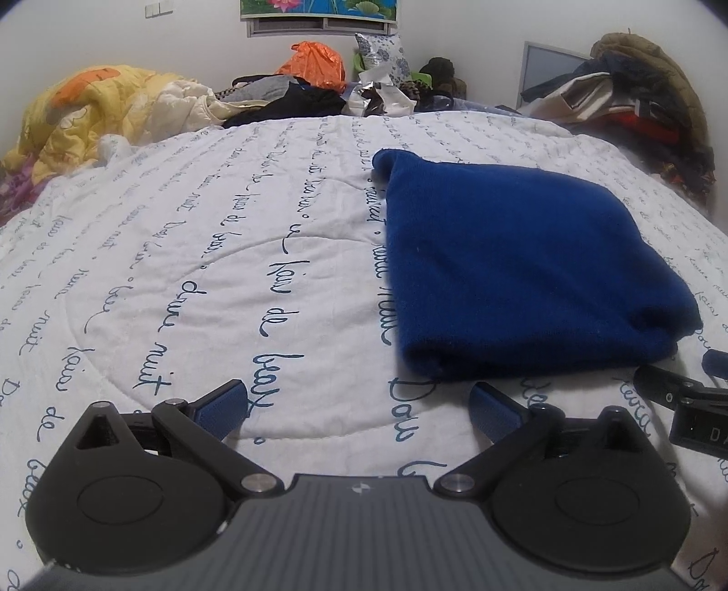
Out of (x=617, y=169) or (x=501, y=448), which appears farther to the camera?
(x=617, y=169)

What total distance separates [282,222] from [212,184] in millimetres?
153

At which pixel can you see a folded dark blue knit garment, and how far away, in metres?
[514,268], 0.178 metres

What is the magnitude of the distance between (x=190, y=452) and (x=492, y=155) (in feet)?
1.76

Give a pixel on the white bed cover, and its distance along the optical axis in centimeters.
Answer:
(191, 273), 22.4 centimeters

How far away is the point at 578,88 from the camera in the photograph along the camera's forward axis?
1.15 metres

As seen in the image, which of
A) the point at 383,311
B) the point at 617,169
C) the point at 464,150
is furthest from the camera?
the point at 617,169

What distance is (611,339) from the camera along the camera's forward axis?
14.5cm

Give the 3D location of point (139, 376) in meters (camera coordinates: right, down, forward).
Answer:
(-0.120, 0.039, 0.154)

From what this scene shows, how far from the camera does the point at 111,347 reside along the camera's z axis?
168 millimetres

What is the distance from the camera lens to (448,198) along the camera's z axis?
22.1 cm

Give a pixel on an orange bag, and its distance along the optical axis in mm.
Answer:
[314,64], 1259 mm

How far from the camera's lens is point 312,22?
172.9cm

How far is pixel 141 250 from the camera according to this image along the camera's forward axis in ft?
0.82

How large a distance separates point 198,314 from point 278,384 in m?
0.08

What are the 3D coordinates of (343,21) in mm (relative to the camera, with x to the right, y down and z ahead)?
(-122, -2059, 1821)

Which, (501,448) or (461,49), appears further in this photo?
(461,49)

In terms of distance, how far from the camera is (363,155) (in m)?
0.43

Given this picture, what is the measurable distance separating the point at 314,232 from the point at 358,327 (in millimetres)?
108

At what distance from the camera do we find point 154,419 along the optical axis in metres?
0.08
